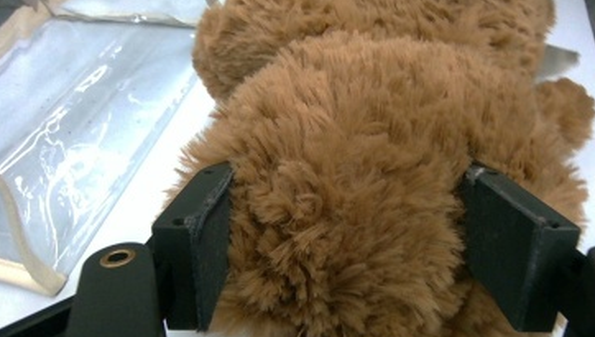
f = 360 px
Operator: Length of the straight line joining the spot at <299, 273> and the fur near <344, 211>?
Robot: ~1.9 cm
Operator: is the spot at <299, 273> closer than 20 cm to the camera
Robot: yep
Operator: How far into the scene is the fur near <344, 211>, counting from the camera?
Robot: ~8.7 cm
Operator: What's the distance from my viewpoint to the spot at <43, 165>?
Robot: ~25.9 cm
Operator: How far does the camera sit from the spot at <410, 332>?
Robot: ~8.6 cm
